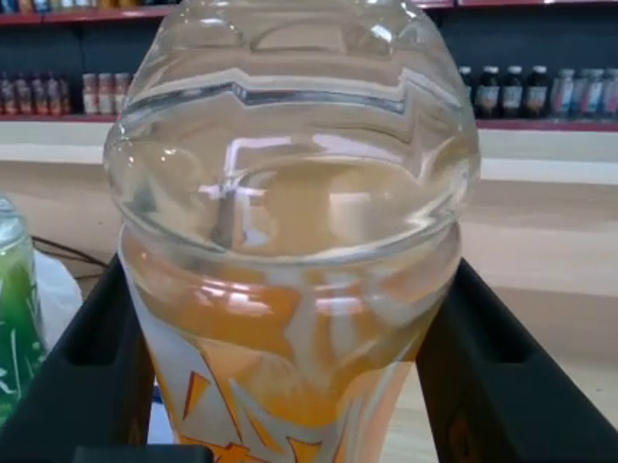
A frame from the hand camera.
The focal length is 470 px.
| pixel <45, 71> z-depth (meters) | 2.0 |
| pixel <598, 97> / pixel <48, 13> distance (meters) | 2.1 |
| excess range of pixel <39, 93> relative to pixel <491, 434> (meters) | 1.8 |
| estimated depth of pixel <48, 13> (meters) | 1.8 |
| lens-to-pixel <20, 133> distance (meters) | 0.5 |
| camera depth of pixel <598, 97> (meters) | 1.7 |
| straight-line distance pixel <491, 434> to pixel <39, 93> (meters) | 2.2 |
